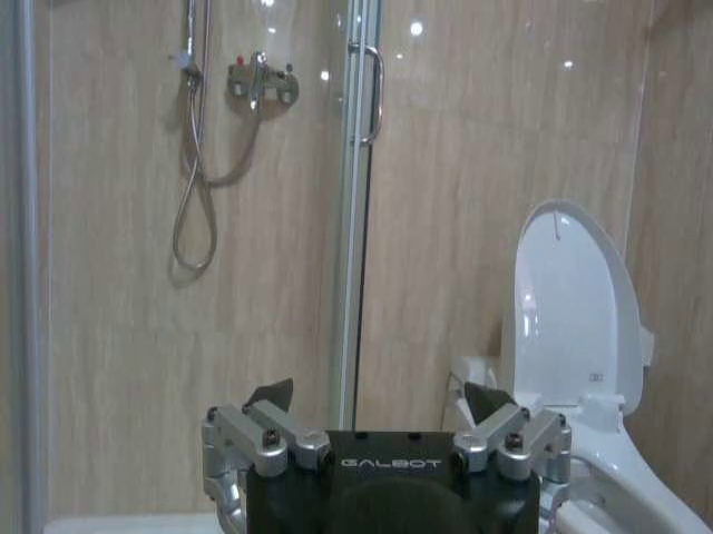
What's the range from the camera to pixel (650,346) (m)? Its depth is about 1.239m.
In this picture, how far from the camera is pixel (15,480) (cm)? 47.1cm, roughly.
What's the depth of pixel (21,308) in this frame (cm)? That's 42.9cm.
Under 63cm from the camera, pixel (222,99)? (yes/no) No.
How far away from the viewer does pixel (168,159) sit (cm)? Looks like 104.6cm.
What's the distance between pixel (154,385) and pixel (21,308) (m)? I'd say 0.702m.
